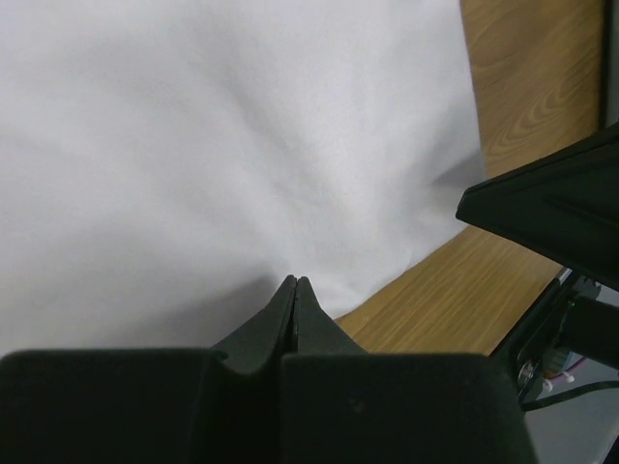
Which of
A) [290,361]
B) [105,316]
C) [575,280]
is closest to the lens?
[290,361]

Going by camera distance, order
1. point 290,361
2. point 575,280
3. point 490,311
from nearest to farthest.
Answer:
point 290,361 → point 490,311 → point 575,280

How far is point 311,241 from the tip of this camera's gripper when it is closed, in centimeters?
3.5

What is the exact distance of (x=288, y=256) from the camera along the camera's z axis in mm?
173

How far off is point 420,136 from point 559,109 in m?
0.209

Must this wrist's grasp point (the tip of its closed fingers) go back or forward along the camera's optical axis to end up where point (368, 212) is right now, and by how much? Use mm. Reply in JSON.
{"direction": "forward", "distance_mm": 43}

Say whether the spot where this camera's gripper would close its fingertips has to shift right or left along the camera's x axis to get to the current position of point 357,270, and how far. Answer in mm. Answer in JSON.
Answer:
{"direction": "right", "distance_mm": 30}

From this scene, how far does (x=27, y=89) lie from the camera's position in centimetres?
10.6

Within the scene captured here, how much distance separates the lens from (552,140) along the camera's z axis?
33.4 centimetres

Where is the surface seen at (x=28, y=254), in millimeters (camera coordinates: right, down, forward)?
(-86, 5, 114)

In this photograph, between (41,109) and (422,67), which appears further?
(422,67)

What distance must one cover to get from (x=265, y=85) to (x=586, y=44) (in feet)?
1.119

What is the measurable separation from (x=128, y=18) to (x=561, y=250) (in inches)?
7.30

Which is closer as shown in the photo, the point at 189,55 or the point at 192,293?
the point at 189,55

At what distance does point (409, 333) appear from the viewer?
0.875ft

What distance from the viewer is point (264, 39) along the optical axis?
0.138 meters

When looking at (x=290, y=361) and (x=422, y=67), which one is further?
(x=422, y=67)

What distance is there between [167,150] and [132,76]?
0.025 metres

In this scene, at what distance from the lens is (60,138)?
0.113m

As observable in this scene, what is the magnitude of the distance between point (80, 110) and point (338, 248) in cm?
12.0

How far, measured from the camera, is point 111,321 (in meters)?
0.133

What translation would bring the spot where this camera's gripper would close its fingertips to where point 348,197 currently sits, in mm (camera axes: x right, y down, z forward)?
(24, -37, 33)

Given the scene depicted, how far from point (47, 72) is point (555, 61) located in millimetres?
353

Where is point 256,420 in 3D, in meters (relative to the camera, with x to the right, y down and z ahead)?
(-0.008, 0.027, 0.055)

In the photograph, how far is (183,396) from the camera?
0.032 metres

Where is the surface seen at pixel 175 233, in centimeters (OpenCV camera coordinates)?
(-5.0, -0.1, 13.9)

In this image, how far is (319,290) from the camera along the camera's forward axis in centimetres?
18.8
